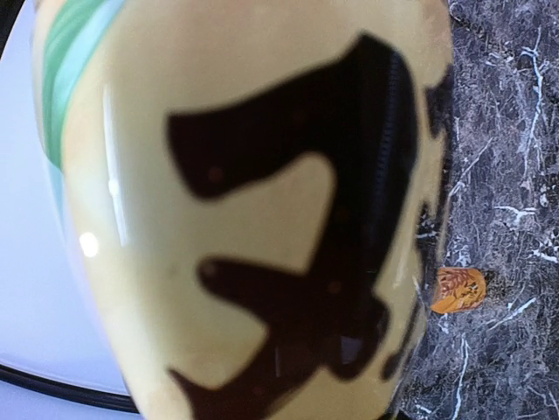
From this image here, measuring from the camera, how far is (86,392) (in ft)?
1.625

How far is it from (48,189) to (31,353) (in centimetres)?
38.2

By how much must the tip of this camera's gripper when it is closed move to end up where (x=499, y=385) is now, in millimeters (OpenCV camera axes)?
(303, 180, 182)

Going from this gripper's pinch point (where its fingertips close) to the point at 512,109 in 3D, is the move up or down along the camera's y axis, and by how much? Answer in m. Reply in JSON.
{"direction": "up", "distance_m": 0.201}

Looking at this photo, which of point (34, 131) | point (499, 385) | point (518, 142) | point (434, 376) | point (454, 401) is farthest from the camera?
point (34, 131)

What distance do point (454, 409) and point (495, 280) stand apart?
20.9 centimetres

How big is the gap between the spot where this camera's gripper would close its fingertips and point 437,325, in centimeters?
44.5

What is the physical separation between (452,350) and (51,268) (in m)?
0.743

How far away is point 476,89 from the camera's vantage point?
389mm

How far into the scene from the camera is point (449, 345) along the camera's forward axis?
15.06 inches

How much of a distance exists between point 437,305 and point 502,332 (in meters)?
0.111

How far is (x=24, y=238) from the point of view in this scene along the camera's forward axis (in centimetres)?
46.4

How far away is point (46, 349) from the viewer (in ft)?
1.587

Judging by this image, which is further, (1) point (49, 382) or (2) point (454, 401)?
(1) point (49, 382)

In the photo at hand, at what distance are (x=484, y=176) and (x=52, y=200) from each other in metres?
0.760

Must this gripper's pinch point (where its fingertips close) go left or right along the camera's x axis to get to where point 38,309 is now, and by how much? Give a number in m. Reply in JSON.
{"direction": "left", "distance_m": 0.498}

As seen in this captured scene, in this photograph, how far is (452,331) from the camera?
384 millimetres

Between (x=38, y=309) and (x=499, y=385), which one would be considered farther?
(x=38, y=309)

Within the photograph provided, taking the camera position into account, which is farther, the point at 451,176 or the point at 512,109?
the point at 451,176

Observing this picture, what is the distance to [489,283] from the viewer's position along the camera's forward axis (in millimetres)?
338

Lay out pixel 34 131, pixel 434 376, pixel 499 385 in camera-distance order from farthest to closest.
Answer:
pixel 34 131
pixel 434 376
pixel 499 385

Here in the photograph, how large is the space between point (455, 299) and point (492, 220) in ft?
0.433

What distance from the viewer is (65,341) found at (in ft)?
1.633

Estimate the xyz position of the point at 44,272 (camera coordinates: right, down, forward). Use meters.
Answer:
(-0.466, 0.126, 0.481)

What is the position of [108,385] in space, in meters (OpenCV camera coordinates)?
(-0.366, 0.390, 0.524)

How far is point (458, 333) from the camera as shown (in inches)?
14.57

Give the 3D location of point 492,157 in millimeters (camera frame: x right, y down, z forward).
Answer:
(328, -79, 360)
